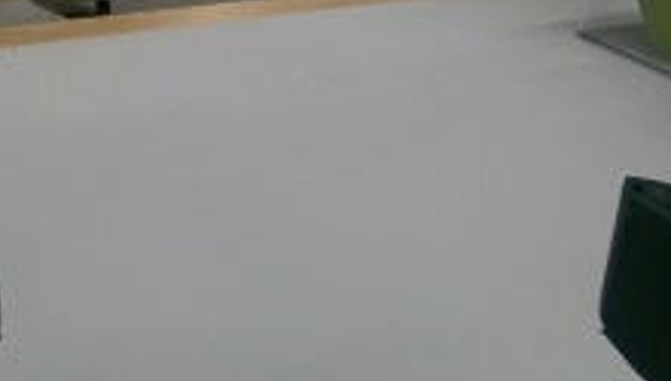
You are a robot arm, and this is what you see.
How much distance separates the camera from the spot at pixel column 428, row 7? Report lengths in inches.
Looks like 20.4 in.

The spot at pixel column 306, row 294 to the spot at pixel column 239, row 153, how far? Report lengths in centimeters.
About 9.8 cm apart.

